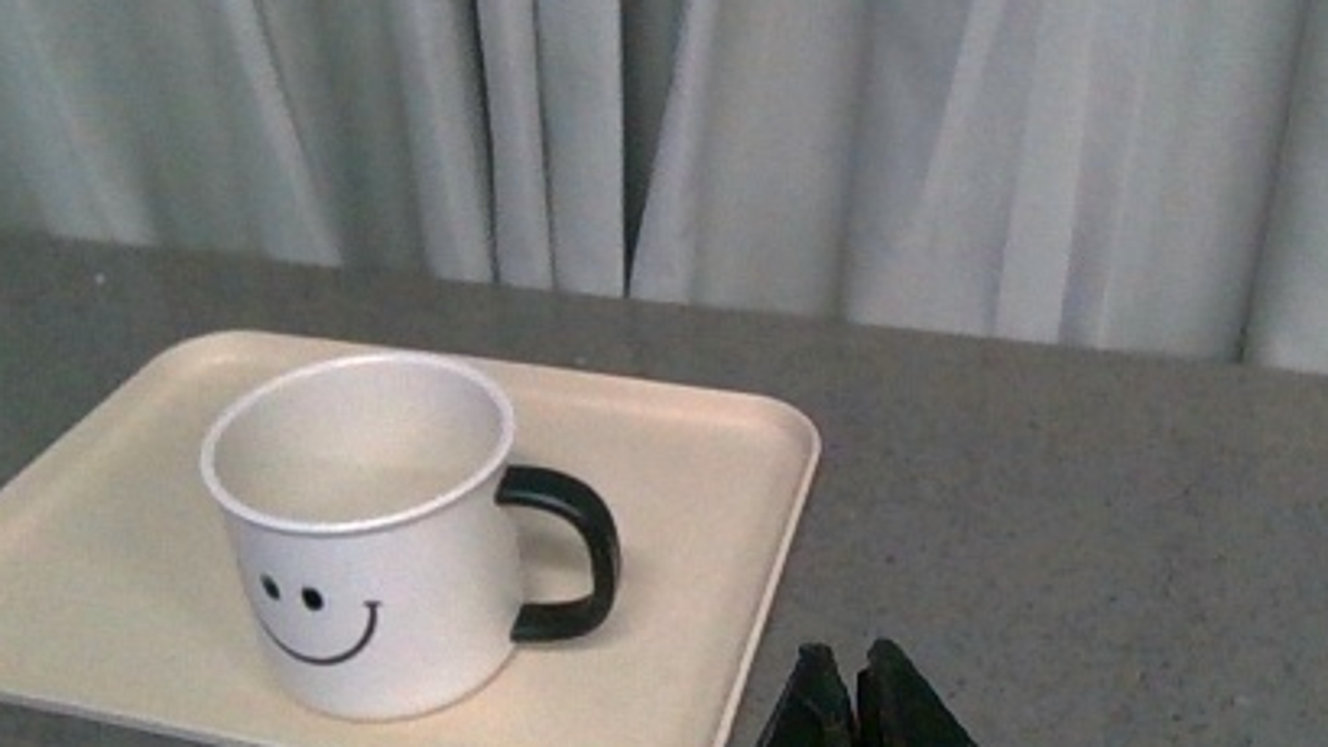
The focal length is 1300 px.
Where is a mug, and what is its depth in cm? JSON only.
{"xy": [365, 540], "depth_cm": 35.7}
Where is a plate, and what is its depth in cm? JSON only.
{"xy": [37, 576], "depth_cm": 47.8}
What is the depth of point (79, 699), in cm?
42.0
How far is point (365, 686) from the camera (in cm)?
39.7
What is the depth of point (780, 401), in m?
0.551
